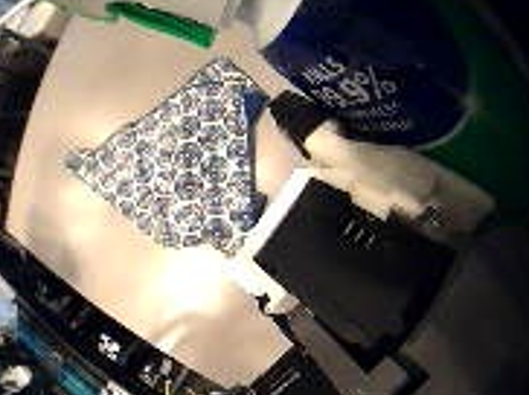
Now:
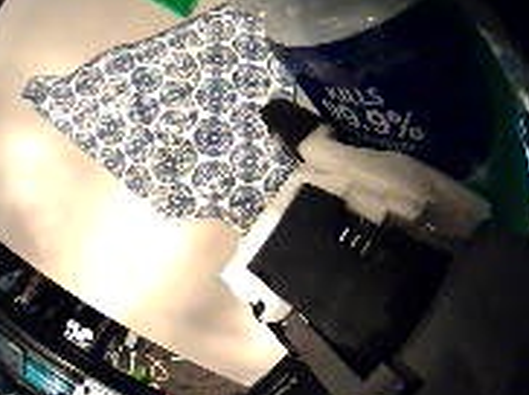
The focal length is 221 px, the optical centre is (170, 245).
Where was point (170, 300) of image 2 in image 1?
[177, 316]
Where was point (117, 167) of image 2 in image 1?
[131, 212]
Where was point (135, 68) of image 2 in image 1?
[137, 140]
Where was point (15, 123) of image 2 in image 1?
[63, 183]
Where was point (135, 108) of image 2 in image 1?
[138, 171]
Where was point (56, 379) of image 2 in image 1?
[87, 385]
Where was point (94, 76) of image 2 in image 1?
[111, 149]
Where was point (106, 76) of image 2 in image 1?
[118, 149]
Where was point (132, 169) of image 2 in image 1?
[140, 214]
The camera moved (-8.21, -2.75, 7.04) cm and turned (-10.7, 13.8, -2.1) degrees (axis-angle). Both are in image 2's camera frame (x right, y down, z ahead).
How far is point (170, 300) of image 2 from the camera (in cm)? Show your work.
In image 1: (177, 316)
Lens distortion: small
With the camera's turn undone = (177, 316) rotated by (10.7, -13.8, 2.1) degrees = (122, 273)
Disparity in x = 122 − 170 = -48 px
Pixels from centre = 122 − 170 = -48 px
Depth = (focal length × move right − pixels from centre × move ahead) / disparity = (221 × (-8.21) − (-48) × 7.04) / (-48) = (-1814.41 − (-337.92)) / (-48) = -1476.49 / (-48) = 30.8 cm
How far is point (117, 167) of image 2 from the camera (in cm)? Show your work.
In image 1: (131, 212)
Lens distortion: small
With the camera's turn undone = (131, 212) rotated by (10.7, -13.8, 2.1) degrees = (71, 161)
Disparity in x = 71 − 117 = -46 px
Pixels from centre = 71 − 170 = -99 px
Depth = (focal length × move right − pixels from centre × move ahead) / disparity = (221 × (-8.21) − (-99) × 7.04) / (-46) = (-1814.41 − (-696.96)) / (-46) = -1117.45 / (-46) = 24.3 cm
